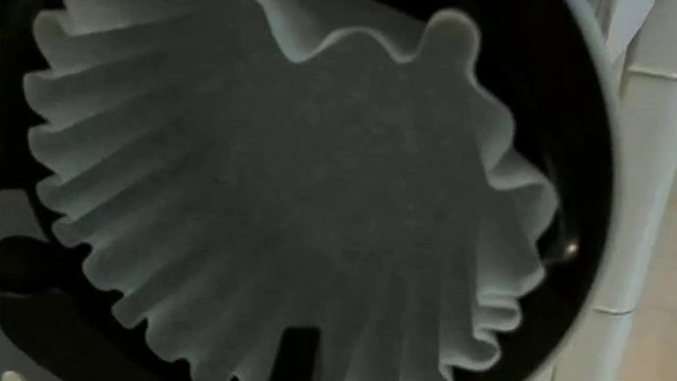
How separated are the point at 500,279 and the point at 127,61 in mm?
106

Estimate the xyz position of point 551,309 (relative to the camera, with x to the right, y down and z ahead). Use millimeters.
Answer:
(46, 26, 173)

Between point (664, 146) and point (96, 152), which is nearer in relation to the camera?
point (96, 152)

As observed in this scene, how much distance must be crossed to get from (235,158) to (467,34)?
0.108 m

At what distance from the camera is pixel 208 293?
236 mm

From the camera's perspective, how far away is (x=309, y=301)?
239mm

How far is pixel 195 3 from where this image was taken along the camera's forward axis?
0.656ft

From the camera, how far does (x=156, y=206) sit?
0.767ft

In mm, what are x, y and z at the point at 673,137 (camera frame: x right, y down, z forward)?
(192, -31, 460)

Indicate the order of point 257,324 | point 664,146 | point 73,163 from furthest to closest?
1. point 664,146
2. point 257,324
3. point 73,163

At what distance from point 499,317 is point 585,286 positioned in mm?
20

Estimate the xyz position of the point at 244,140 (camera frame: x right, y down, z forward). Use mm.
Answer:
(-27, -14, 240)

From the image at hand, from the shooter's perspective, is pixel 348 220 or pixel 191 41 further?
pixel 348 220

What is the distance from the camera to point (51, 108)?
0.198 m

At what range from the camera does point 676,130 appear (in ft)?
1.504

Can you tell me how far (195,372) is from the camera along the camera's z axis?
0.224 m

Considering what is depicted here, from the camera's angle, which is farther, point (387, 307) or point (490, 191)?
point (387, 307)

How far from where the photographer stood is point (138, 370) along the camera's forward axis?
0.750 feet

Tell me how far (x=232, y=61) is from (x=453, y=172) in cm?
6.7

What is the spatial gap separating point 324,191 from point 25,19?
9.4 centimetres

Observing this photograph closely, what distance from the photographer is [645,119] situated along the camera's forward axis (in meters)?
0.458

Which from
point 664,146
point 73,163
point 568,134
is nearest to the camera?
point 568,134
